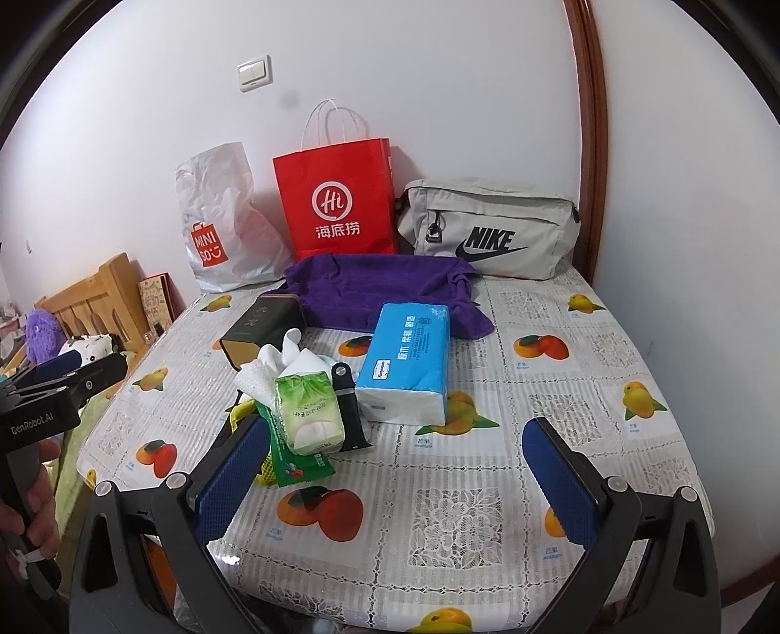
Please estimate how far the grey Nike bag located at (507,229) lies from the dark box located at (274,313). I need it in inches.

17

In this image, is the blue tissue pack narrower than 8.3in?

yep

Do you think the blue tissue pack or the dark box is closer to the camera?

blue tissue pack

